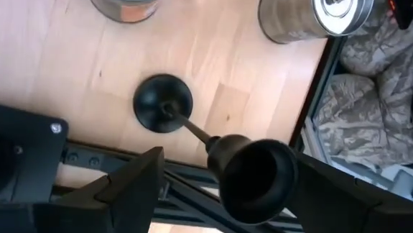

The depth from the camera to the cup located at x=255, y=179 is 0.089 m.
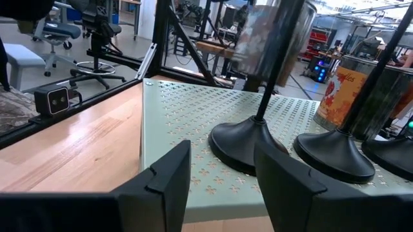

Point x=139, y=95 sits 0.577 m from the camera.
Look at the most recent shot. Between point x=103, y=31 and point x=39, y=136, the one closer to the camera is point x=39, y=136.
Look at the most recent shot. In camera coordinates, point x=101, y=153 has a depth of 0.344 m.
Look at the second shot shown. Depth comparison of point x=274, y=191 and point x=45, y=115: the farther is point x=45, y=115.
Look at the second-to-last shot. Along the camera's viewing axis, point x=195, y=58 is 0.278 m out.
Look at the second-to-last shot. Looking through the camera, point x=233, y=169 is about 0.085 m away.
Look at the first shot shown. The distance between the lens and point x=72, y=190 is 0.254 m.
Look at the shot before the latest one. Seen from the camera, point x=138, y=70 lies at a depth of 0.257 m.
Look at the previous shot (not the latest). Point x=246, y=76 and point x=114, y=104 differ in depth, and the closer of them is point x=114, y=104.
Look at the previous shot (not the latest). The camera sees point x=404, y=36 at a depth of 0.631 m.
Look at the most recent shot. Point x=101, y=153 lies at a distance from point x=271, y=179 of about 0.329 m.
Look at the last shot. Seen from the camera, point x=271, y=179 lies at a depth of 0.084 m.
